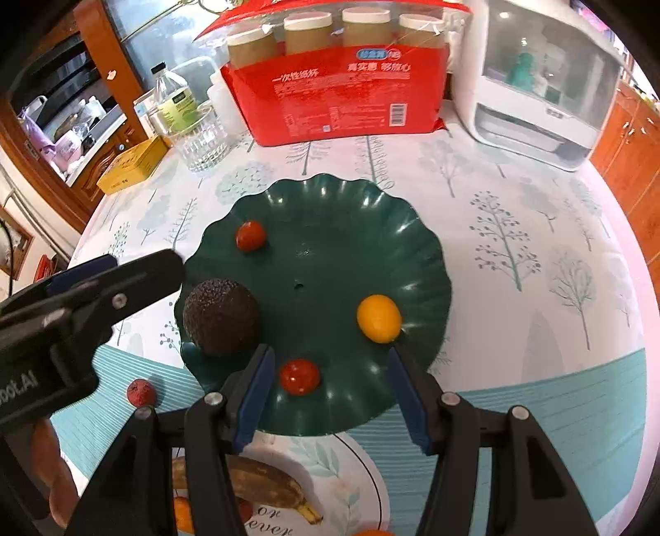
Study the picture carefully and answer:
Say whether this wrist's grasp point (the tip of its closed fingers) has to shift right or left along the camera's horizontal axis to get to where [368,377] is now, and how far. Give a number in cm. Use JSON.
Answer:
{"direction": "right", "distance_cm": 2.7}

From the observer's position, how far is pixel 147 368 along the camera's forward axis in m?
0.211

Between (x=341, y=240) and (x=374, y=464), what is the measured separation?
19.9 centimetres

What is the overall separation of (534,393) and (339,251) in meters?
0.230

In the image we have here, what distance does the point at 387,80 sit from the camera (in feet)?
0.749

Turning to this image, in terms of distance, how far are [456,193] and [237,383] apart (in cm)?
28.9

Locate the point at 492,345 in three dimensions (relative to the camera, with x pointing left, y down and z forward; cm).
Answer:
(-14.0, 5.4, 18.2)

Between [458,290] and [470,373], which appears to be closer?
[470,373]

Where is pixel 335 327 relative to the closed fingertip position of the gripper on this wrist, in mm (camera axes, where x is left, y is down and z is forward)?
(-2, 0, 73)

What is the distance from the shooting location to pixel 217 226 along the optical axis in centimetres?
24.4

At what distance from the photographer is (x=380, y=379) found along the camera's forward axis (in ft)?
0.565

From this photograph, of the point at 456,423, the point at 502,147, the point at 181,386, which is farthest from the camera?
the point at 502,147

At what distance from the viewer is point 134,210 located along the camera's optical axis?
1.110ft

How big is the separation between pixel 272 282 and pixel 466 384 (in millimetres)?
192

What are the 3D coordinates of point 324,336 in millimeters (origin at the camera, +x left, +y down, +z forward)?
(5, 43, 200)

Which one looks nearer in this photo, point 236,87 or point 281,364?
point 281,364

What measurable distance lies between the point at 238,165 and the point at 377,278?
27.4 cm

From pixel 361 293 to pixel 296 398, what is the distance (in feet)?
0.331

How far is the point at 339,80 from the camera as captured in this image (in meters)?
0.231

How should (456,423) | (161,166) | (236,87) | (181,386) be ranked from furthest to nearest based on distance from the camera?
(161,166), (236,87), (181,386), (456,423)

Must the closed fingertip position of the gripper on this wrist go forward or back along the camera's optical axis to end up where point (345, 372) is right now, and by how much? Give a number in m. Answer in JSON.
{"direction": "forward", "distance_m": 0.057}

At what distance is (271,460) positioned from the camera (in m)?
0.165

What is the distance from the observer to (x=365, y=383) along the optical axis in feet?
0.573

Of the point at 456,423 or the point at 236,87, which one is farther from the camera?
the point at 236,87

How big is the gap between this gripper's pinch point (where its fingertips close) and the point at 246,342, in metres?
0.081

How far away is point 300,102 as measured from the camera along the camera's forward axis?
0.260m

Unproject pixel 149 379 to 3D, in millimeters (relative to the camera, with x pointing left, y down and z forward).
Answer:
(196, 103, 206)
